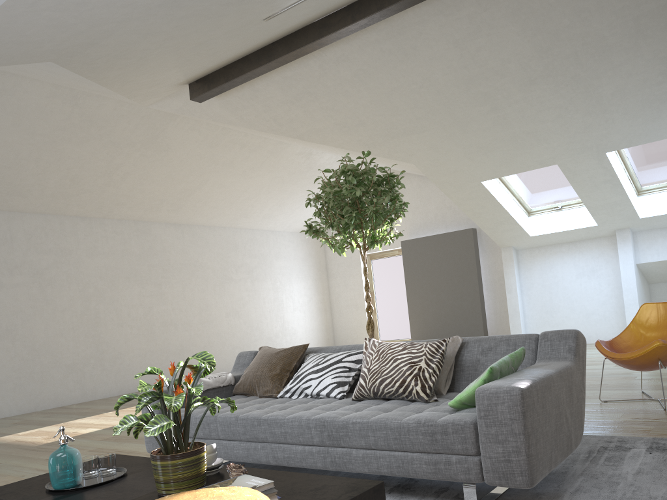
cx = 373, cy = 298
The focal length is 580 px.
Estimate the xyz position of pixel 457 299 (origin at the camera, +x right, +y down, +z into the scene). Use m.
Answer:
(1.62, 0.02, 11.13)

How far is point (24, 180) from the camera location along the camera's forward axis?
7466 millimetres

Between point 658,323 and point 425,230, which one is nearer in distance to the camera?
point 658,323

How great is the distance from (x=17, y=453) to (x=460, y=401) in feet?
13.9

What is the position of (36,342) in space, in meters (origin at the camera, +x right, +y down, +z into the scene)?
(-4.69, 0.61, 8.04)

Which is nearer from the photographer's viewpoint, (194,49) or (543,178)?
(194,49)

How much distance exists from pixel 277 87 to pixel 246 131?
1714mm

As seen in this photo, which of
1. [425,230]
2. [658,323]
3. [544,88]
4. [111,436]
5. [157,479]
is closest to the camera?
[157,479]

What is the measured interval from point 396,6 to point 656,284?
6.65m

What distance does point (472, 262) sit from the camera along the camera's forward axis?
35.8 feet

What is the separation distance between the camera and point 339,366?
3.45 metres

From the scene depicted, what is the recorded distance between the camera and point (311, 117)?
22.8 ft

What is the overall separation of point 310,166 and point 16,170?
178 inches

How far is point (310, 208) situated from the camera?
38.8ft

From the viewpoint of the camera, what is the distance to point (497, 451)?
2.27m

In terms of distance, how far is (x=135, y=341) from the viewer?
926 centimetres

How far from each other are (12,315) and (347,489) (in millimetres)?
7663

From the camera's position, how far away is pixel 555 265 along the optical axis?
31.1 ft

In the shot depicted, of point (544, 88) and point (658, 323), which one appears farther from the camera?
point (544, 88)

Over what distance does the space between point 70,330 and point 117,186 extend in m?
2.21

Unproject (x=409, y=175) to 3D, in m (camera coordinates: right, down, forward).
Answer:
(0.74, -2.54, 12.00)

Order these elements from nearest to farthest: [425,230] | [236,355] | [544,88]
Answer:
[544,88] < [236,355] < [425,230]

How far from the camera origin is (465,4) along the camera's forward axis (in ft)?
16.8
